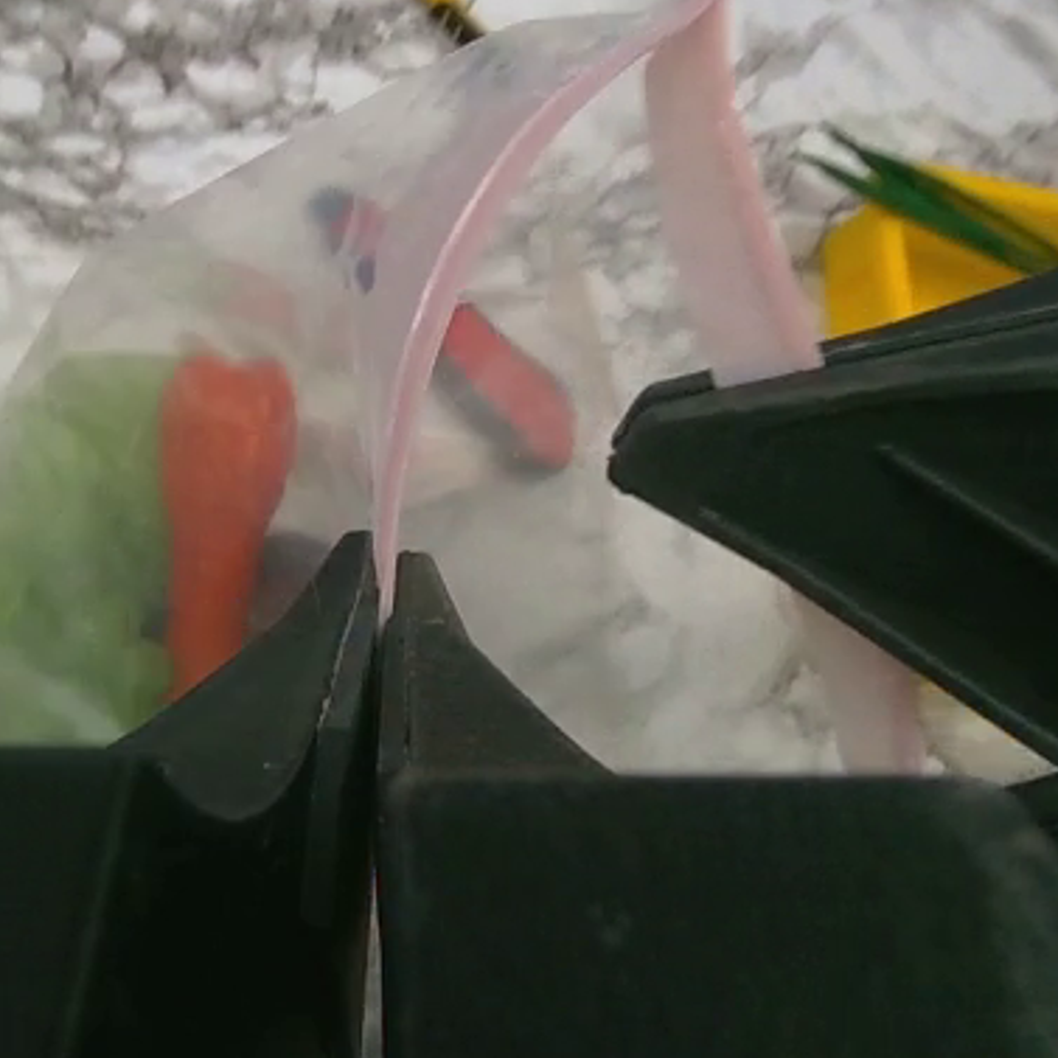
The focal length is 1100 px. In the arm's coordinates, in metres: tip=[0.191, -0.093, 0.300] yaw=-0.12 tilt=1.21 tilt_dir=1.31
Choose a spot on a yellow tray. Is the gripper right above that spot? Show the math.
Yellow tray: at (891, 270)
Spot straight below the gripper: (138, 709)
Error right in the picture ≈ 0.317 m
Error up in the picture ≈ 0.199 m
Picture right, in the arm's axes = (cos(yaw), sin(yaw)) = (cos(-0.12), sin(-0.12)) = (0.993, -0.120)
Picture up, in the arm's axes = (-sin(yaw), cos(yaw)) = (0.120, 0.993)
Move = error right · picture right + error up · picture up = 0.317 · (0.993, -0.120) + 0.199 · (0.120, 0.993) = (0.339, 0.160) m
Target = tip + move = (0.191, -0.093) + (0.339, 0.160) = (0.530, 0.067) m
Length of the move = √(0.339² + 0.160²) = 0.375 m
Lined up (within 0.02 m)? 0.375 ≥ 0.02, so no
